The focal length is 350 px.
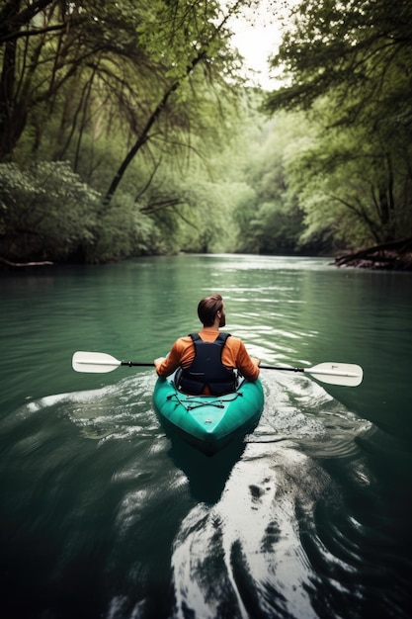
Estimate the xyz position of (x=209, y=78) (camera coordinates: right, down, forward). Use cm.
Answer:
(15, -891, 1366)

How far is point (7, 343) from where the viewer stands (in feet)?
17.5

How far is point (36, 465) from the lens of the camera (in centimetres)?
244

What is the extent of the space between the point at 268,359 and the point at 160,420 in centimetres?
223

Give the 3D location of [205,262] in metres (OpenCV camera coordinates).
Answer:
(-0.08, -3.63, 27.31)

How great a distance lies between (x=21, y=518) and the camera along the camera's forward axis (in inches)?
76.8

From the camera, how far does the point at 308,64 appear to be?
9609 mm

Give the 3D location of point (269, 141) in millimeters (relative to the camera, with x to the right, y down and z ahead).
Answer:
(8403, -22254, 46969)

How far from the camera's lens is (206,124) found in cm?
1705

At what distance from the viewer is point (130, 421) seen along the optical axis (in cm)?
305

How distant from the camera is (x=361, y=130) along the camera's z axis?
1459 cm

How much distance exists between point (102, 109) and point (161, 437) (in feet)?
59.8

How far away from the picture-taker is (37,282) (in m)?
12.0

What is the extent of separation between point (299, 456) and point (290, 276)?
14150mm

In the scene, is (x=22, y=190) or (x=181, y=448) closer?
(x=181, y=448)

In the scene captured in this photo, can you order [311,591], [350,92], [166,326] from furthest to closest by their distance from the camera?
[350,92] > [166,326] > [311,591]

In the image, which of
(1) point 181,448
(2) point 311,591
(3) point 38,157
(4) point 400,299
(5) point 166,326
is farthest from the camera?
(3) point 38,157

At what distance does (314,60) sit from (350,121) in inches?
123

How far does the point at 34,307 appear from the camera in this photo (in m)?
7.97

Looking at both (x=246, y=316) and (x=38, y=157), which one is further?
(x=38, y=157)

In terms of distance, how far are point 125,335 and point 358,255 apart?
16.9 meters

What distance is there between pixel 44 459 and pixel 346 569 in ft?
6.54

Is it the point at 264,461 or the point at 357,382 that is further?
the point at 357,382
